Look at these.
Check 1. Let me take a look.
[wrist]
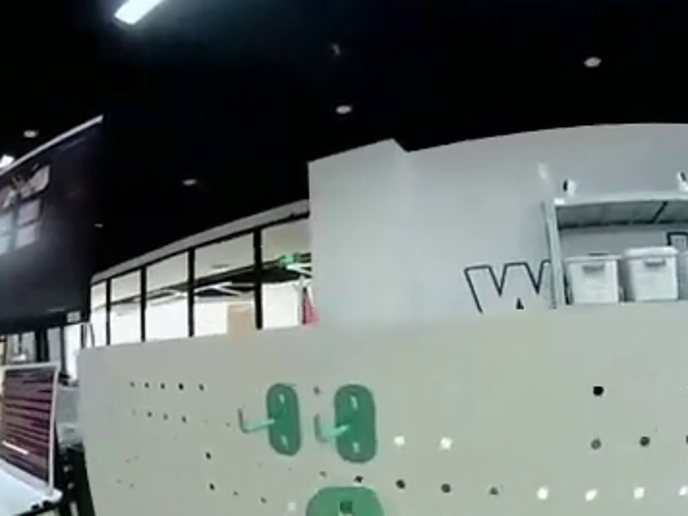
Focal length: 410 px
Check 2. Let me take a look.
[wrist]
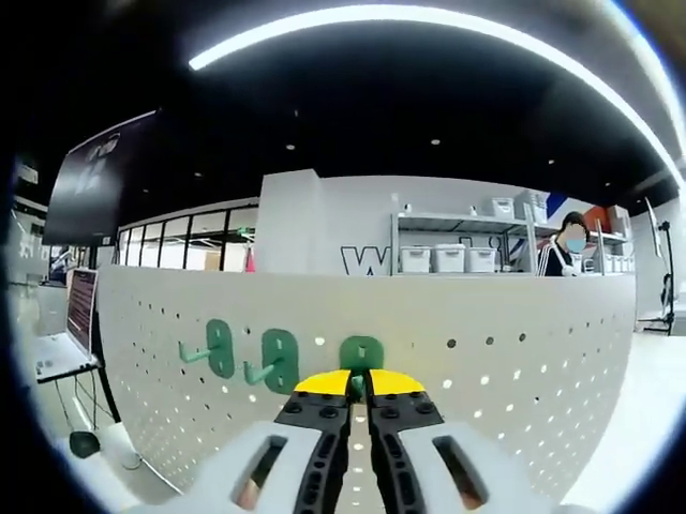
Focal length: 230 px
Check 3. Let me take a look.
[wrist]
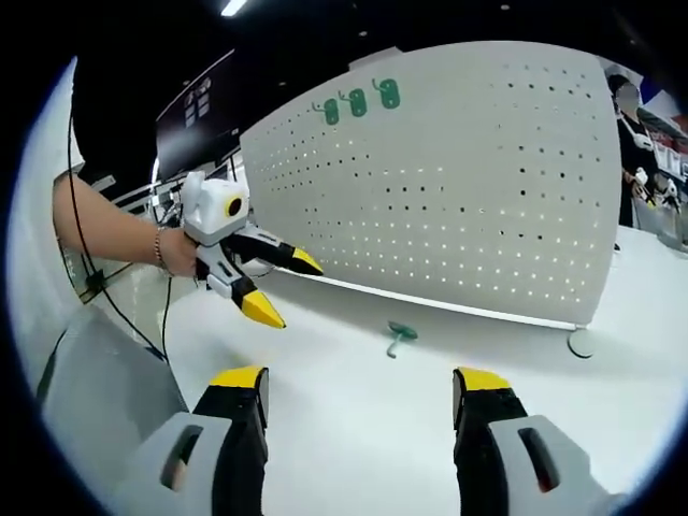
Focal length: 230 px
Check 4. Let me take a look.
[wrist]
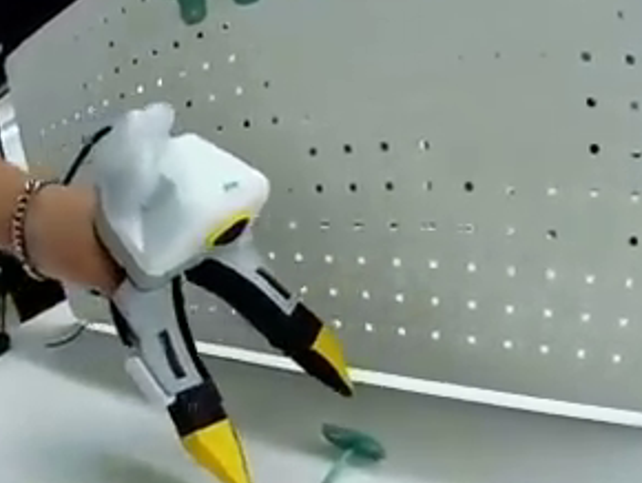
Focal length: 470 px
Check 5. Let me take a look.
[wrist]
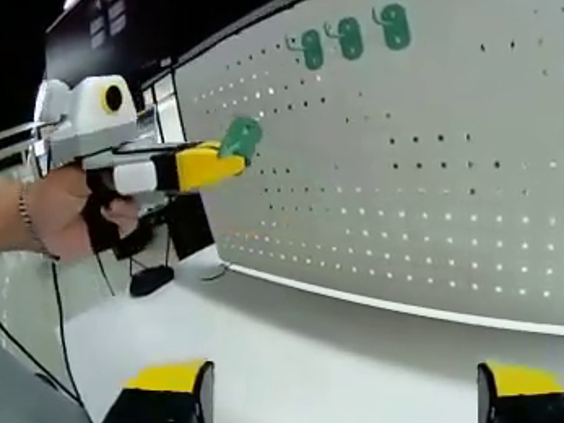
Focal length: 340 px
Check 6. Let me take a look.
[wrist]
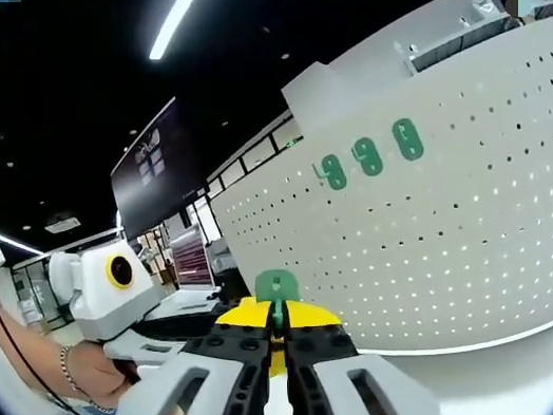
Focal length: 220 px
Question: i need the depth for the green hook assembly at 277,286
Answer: Roughly 12.3 centimeters

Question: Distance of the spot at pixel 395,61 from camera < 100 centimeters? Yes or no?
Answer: No

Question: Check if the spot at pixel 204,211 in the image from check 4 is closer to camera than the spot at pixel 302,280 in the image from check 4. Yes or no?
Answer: Yes

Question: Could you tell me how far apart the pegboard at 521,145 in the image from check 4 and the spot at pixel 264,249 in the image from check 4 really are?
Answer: Roughly 20.7 centimeters

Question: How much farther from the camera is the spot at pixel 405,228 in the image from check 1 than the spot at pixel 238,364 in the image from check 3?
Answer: 251.2 centimeters

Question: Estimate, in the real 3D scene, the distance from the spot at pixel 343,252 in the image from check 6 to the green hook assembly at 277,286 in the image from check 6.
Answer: Roughly 19.9 centimeters

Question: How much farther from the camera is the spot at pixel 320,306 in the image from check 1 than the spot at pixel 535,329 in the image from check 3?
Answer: 266.9 centimeters

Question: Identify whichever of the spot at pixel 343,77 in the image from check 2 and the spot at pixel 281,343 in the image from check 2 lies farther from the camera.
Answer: The spot at pixel 343,77 in the image from check 2

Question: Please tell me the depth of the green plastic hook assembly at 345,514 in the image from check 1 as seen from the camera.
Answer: Roughly 10.5 centimeters

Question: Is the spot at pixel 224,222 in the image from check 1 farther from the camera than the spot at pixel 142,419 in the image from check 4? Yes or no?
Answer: Yes

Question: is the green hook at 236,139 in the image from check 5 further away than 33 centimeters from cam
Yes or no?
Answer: No

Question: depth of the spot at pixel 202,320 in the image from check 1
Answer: Roughly 434.5 centimeters

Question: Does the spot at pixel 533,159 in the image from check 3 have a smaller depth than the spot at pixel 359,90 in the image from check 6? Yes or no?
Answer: Yes

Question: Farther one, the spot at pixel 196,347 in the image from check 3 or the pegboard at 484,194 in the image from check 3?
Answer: The spot at pixel 196,347 in the image from check 3

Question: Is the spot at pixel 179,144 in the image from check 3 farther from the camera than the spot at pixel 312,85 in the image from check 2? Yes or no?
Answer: No

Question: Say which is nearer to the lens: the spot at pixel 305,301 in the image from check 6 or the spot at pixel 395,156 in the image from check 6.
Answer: The spot at pixel 395,156 in the image from check 6

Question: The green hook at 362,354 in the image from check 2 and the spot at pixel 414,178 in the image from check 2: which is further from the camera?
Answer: The spot at pixel 414,178 in the image from check 2

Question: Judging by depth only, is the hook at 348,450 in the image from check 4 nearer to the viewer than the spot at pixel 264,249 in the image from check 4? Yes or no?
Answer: Yes

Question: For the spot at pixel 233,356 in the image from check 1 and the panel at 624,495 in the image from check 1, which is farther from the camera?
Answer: The spot at pixel 233,356 in the image from check 1

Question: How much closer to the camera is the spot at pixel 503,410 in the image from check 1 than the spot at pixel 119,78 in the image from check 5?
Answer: 8.8 centimeters

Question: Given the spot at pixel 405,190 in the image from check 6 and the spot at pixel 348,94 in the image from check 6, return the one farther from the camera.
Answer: The spot at pixel 348,94 in the image from check 6

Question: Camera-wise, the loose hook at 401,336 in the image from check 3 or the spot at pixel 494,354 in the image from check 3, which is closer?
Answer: The spot at pixel 494,354 in the image from check 3

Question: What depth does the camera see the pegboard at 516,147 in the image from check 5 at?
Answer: Roughly 23.7 centimeters

